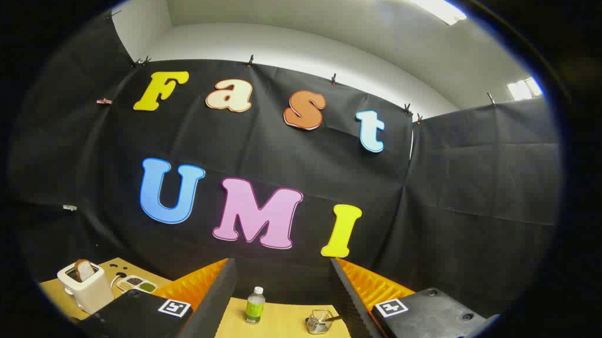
Input: Depth of point (197, 211) minus depth of the small green bottle seen at (255, 306)?
[1] 6.4 centimetres
[2] 25.4 centimetres
[3] 10.1 centimetres
[4] 16.0 centimetres
Output: 2
Input: How much distance separates the camera from point (265, 282)?
[1] 33.9 centimetres
[2] 71.8 centimetres
Output: 2
Input: How far off is point (400, 80) from whoever took this picture?
[1] 133.6 centimetres
[2] 262.5 centimetres
Output: 1
Input: Check if point (268, 320) is closer to camera than point (274, 230).
[1] Yes
[2] No
Output: 1
Input: What's the depth to point (279, 284)?
[1] 73.0 centimetres
[2] 49.0 centimetres
Output: 1
Input: what is distance between point (363, 306) and the small green bottle seen at (255, 306)
[1] 27.0 centimetres
[2] 40.6 centimetres
[3] 60.8 centimetres
Output: 3
